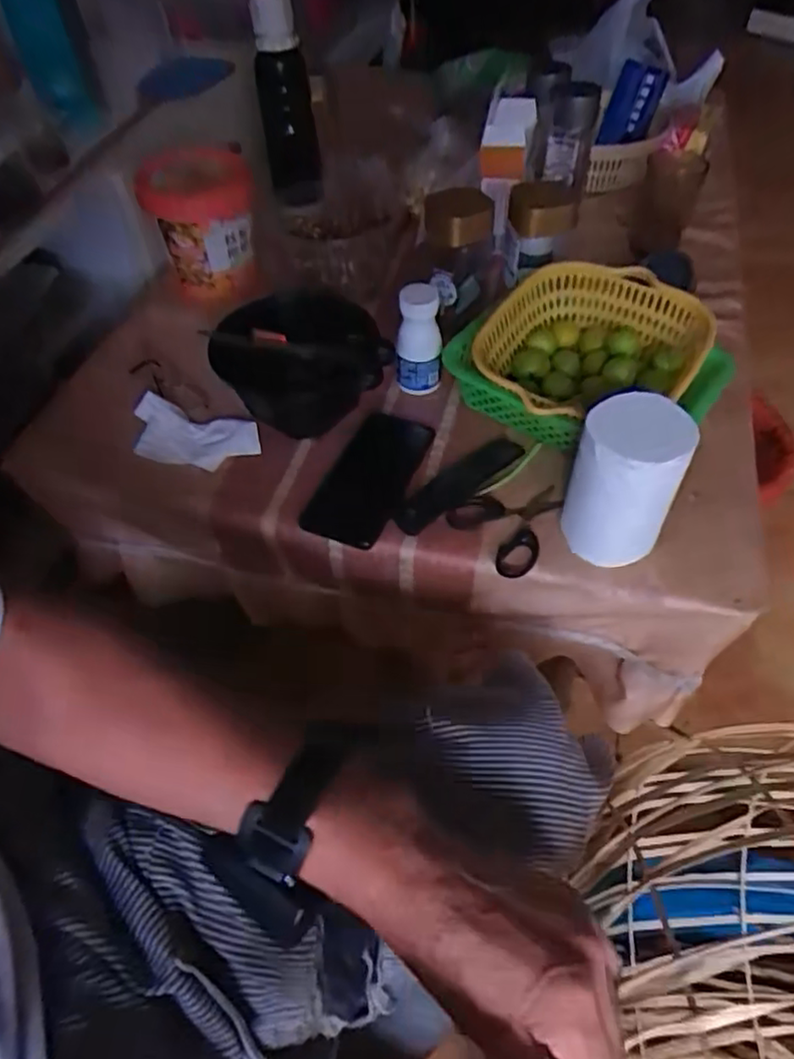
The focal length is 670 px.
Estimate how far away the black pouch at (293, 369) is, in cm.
68.1
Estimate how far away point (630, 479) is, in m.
0.52
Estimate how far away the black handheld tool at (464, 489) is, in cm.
63.0
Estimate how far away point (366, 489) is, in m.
0.64
